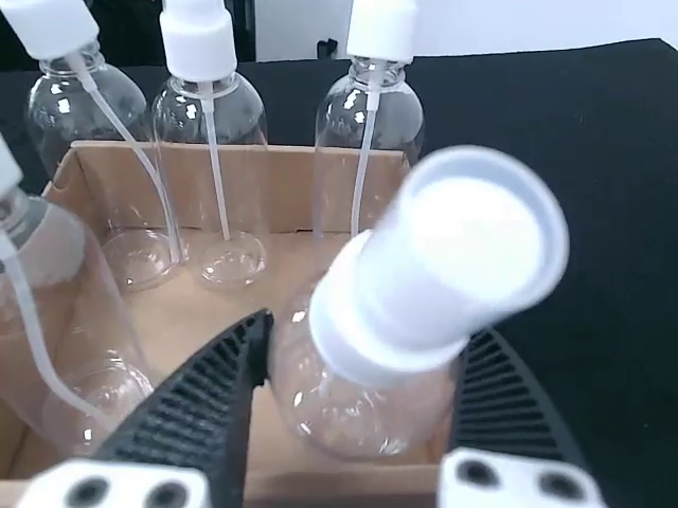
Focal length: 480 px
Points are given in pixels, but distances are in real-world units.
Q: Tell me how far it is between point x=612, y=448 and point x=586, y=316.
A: Straight line: 6.1 cm.
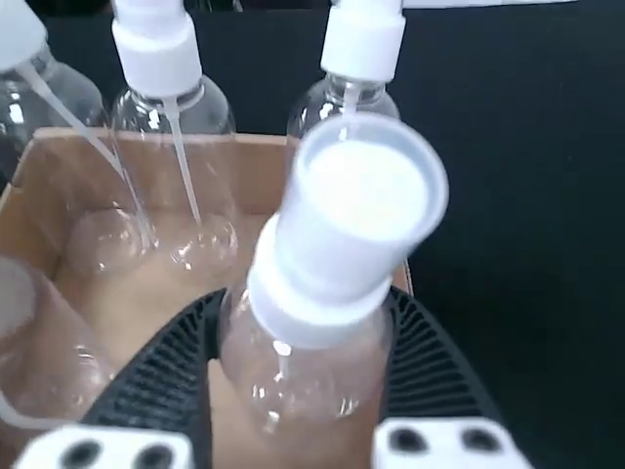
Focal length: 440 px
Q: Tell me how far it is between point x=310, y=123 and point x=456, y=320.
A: Straight line: 11.9 cm.
